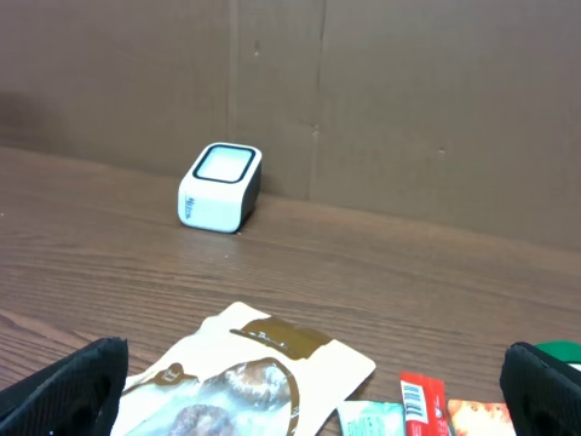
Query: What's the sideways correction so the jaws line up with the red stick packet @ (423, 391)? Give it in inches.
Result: Right 2.9in.
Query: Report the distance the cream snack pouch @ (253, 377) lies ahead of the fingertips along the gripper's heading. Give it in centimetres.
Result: 13.8cm.
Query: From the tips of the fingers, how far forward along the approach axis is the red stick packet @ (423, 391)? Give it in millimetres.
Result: 129mm.
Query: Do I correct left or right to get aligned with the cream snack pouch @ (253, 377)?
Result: Left.
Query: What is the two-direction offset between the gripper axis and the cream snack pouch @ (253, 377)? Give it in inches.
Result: Left 1.8in and down 6.0in.
